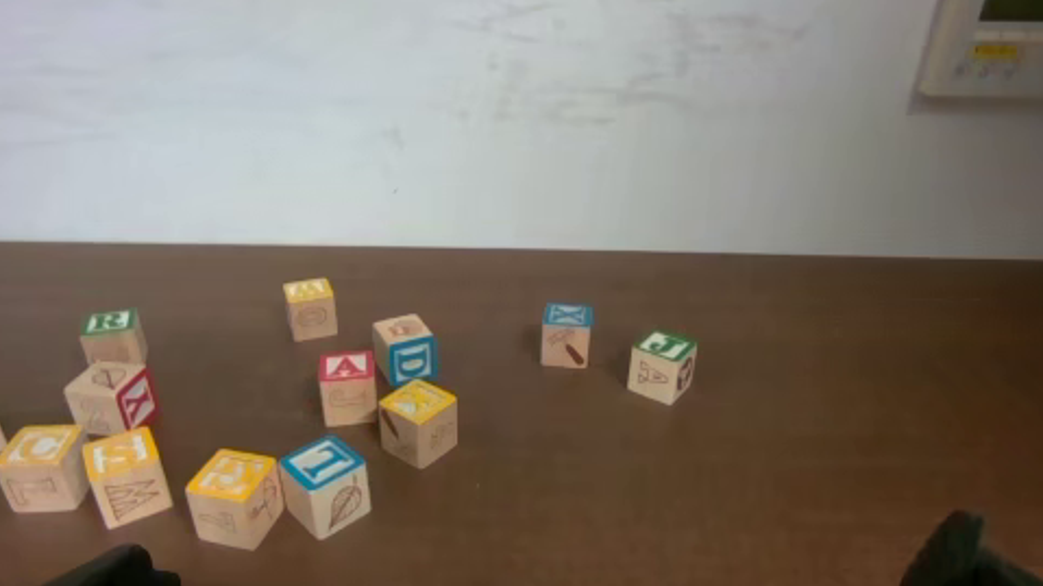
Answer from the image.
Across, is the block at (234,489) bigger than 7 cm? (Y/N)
N
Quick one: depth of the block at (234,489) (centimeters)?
approx. 31.4 cm
